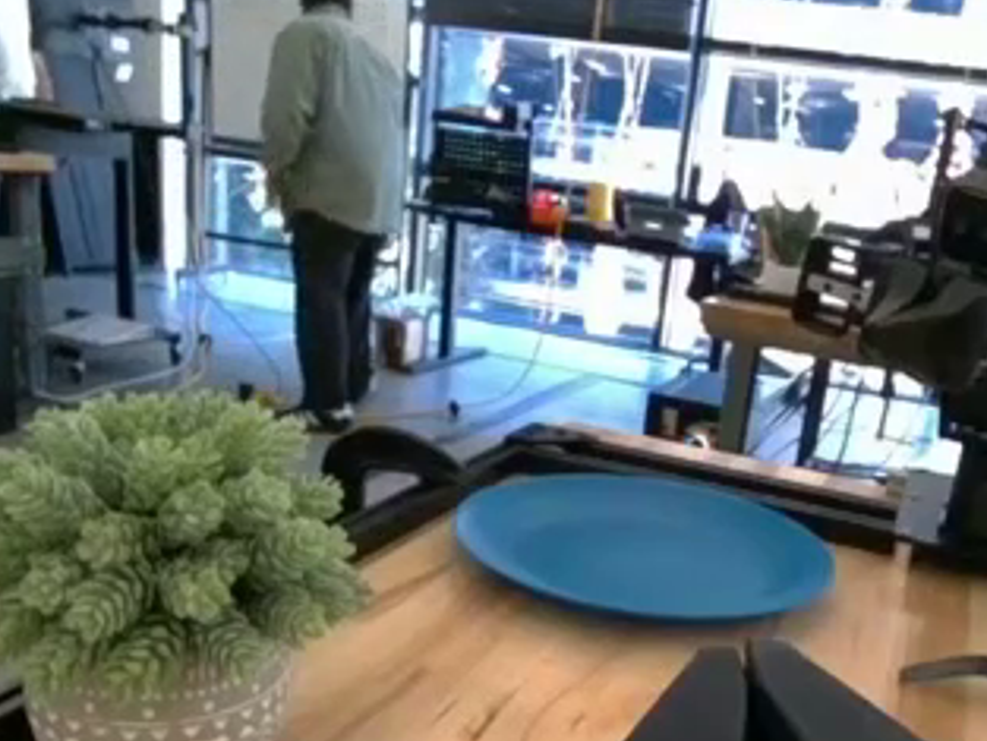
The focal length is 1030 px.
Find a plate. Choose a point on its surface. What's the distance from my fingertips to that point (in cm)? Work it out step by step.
Where the fingertips would meet: pixel (738, 687), depth: about 11.0 cm
Plate: pixel (638, 547), depth: about 68.9 cm
Forward = object depth - fingertip depth = 68.9 - 11.0 = 57.9 cm
Right of the fingertips: about -1.4 cm
Down from the fingertips: about 0.6 cm
Distance = sqrt(forward^2 + right^2 + down^2) = sqrt(57.9^2 + (-1.4)^2 + 0.6^2) = 57.9 cm
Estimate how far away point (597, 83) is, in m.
4.169
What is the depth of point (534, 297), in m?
4.404
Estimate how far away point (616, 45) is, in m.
4.111
